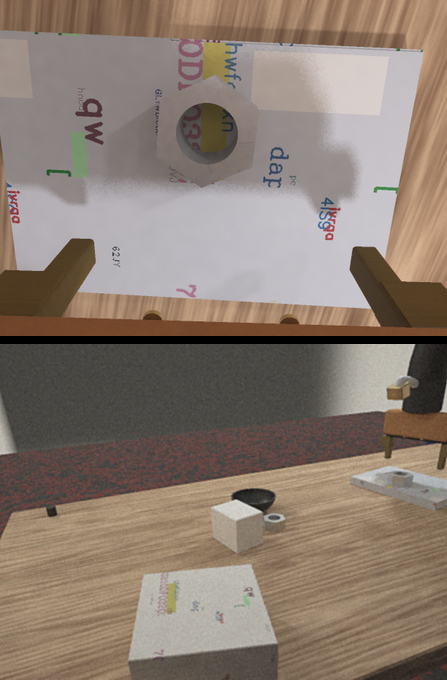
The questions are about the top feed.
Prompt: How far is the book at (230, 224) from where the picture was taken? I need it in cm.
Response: Estimated at 17.4cm.

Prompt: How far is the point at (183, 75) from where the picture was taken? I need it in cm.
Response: Estimated at 15.5cm.

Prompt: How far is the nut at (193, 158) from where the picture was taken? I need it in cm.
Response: Estimated at 14.9cm.

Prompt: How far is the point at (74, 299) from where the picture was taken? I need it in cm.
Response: Estimated at 20.5cm.

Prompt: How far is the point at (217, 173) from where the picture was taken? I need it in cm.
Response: Estimated at 14.6cm.

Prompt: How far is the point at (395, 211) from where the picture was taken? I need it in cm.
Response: Estimated at 18.5cm.

